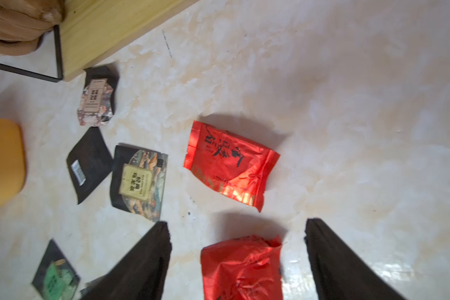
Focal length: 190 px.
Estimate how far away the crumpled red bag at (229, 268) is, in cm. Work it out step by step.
Real size ≈ 7.2 cm
Edge pixels: (201, 269), (280, 268)
Apparent size = √((280 - 201)² + (269 - 268)²) = 79 px
Distance = focal length × real size / apparent size = 190 × 7.2 / 79 = 17.3 cm
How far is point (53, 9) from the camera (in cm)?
31.4
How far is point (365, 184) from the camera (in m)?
0.169
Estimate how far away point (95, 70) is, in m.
0.306
